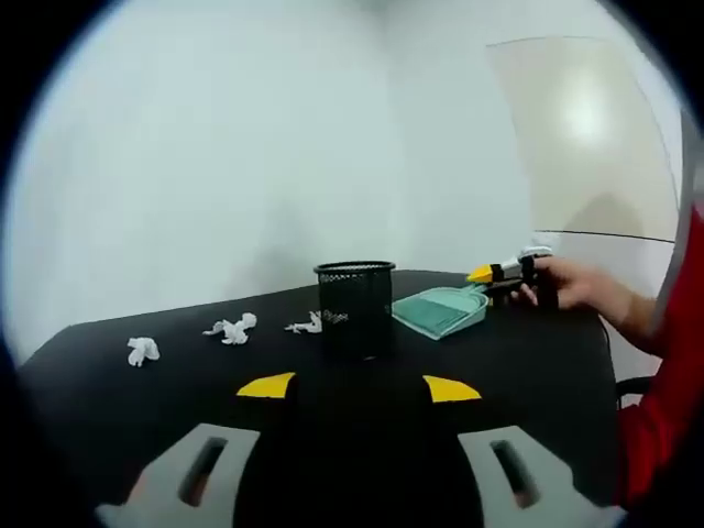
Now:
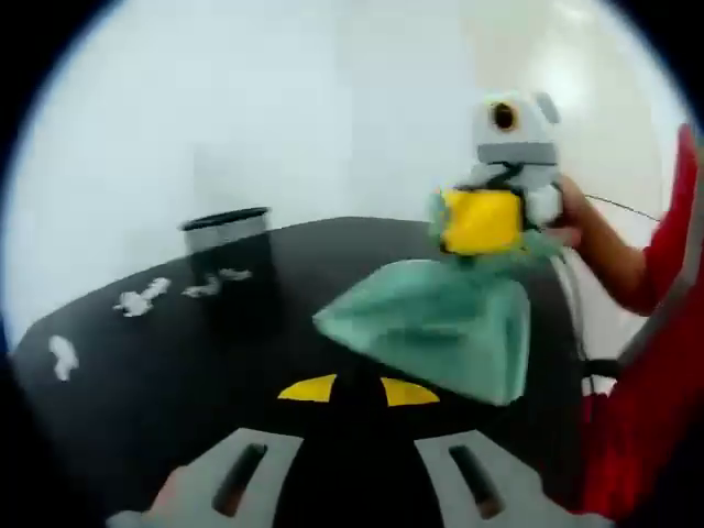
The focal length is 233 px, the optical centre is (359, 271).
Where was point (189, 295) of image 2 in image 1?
[294, 330]
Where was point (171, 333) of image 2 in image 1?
[291, 362]
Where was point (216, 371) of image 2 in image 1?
[362, 389]
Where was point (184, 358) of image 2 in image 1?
[320, 381]
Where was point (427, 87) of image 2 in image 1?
[475, 148]
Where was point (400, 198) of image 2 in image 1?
[455, 254]
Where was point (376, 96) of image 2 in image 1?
[430, 156]
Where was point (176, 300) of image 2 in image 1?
[277, 334]
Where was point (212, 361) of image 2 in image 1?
[354, 382]
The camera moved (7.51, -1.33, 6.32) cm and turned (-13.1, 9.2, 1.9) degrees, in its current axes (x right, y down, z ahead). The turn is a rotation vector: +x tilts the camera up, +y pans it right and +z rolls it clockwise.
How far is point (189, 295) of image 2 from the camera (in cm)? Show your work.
In image 1: (294, 330)
Lens distortion: too large to triangulate
Estimated depth ~ 24.3 cm
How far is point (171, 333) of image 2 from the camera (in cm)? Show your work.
In image 1: (291, 362)
Lens distortion: too large to triangulate
Estimated depth ~ 16.2 cm
